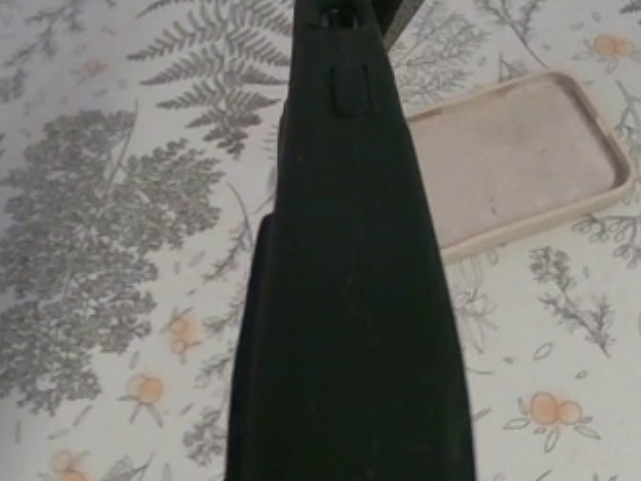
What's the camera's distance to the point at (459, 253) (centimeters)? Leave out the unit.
39.0
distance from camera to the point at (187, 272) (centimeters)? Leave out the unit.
40.2
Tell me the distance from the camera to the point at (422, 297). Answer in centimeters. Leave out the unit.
7.0
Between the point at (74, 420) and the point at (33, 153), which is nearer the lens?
point at (74, 420)
